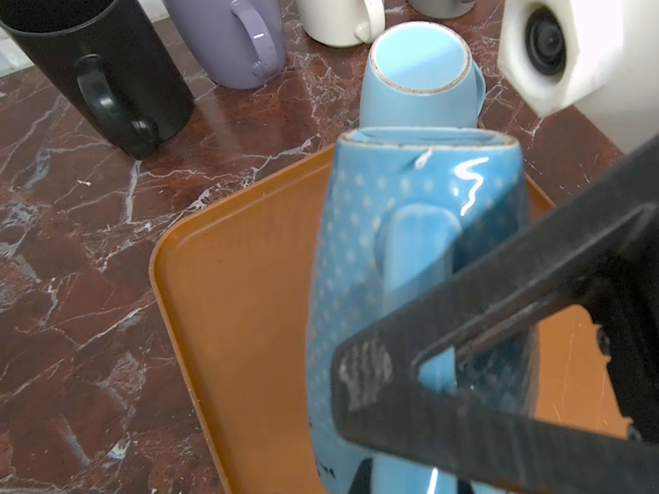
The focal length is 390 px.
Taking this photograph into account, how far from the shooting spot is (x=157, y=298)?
0.937ft

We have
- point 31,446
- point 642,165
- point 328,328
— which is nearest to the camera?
point 642,165

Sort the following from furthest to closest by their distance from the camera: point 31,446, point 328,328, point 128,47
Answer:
point 128,47
point 31,446
point 328,328

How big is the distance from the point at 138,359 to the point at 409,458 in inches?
10.33

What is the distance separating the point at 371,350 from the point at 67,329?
0.970ft

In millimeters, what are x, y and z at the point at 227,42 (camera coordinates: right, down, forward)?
(-76, -152, 341)

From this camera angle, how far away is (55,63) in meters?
0.30

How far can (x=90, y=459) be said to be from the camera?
0.857 ft

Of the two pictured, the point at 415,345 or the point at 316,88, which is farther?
the point at 316,88

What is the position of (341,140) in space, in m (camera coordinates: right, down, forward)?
(0.004, -0.026, 0.103)

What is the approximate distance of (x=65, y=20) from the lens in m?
0.34

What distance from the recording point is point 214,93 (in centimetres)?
38.9

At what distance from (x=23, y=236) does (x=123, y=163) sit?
8.4cm

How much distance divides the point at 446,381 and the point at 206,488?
22.1cm

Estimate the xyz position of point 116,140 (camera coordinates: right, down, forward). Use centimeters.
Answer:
(-13.9, -6.7, 30.5)

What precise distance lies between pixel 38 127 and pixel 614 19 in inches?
17.59

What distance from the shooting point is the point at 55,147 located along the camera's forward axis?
38.6cm

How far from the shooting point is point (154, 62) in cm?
33.0

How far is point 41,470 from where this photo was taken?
0.867 ft

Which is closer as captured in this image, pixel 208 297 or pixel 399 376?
pixel 399 376

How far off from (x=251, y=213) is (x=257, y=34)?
12.2 centimetres

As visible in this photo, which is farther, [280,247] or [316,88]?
[316,88]

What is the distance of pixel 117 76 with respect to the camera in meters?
0.32
